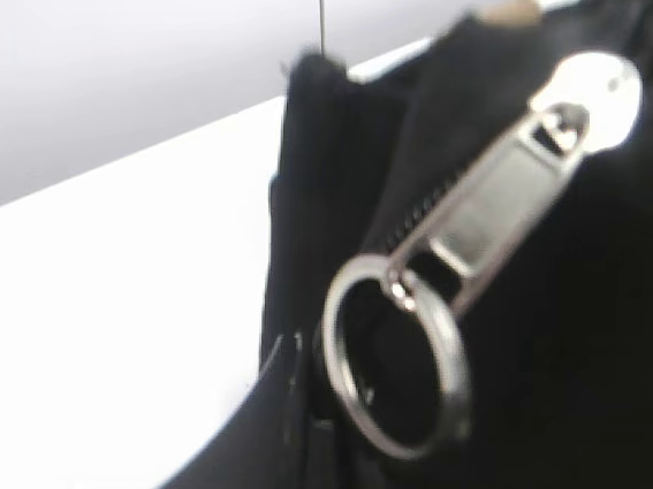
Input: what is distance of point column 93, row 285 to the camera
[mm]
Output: 302 millimeters.
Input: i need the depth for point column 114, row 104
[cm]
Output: Close to 49.0 centimeters.
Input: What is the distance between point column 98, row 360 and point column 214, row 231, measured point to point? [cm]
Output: Approximately 9.9 centimeters.
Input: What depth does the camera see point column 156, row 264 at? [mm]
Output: It's roughly 315 millimeters from the lens.
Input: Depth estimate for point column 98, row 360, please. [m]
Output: 0.269 meters or so.
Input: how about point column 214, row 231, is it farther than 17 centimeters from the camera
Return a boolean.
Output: true
